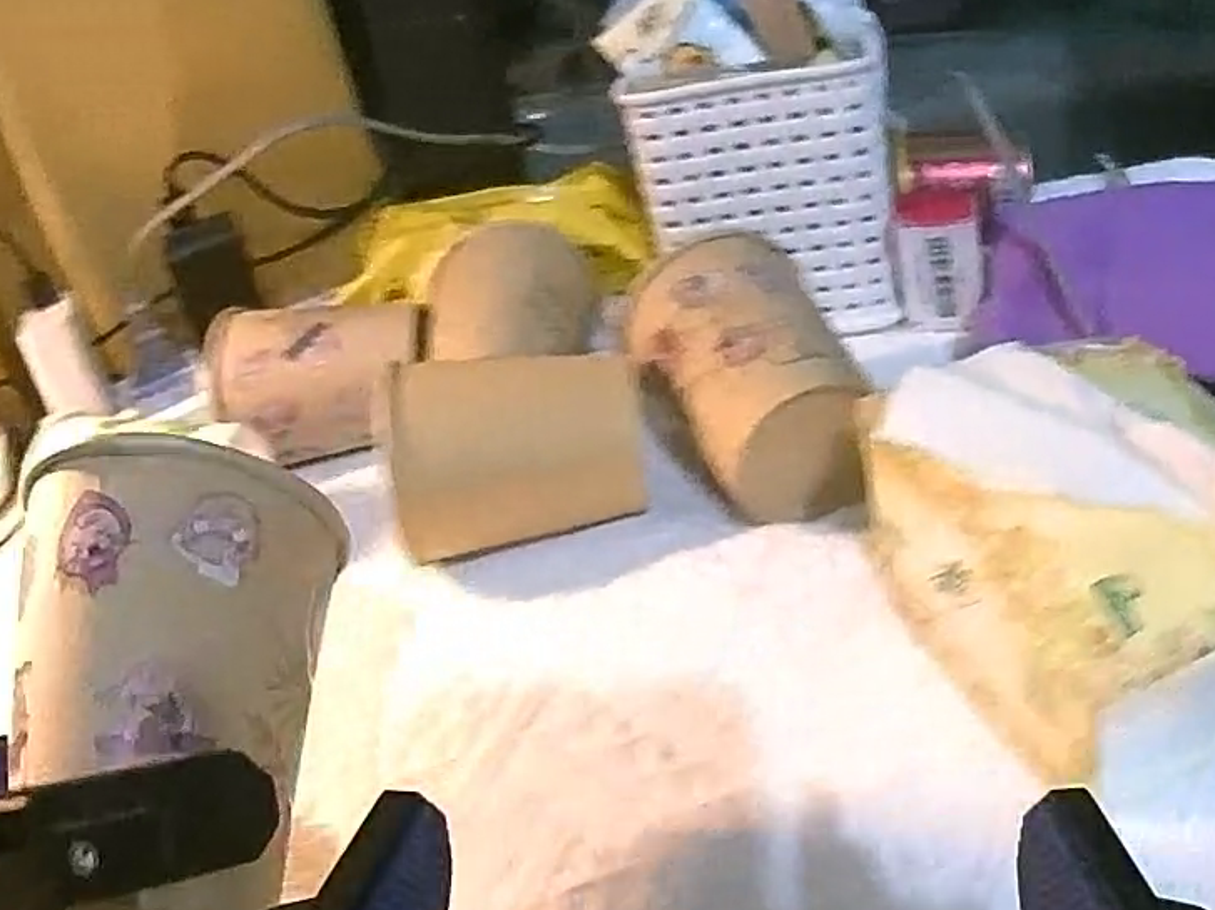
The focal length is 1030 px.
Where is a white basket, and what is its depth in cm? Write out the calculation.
Location: (779, 159)
Endpoints: (653, 227), (887, 171)
Size in pixels = √((887 - 653)² + (227 - 171)²) = 241 px
Actual size ≈ 9.5 cm
Distance from the camera = focal length · actual size / size in pixels = 1030 · 9.5 / 241 = 40.6 cm
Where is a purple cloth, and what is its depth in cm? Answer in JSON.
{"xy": [1179, 271], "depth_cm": 35.5}
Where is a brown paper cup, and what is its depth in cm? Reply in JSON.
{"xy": [176, 565], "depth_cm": 16.4}
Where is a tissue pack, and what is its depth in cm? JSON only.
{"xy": [1103, 558], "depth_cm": 21.5}
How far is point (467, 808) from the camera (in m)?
0.261
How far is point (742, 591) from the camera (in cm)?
31.2
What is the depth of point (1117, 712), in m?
0.203
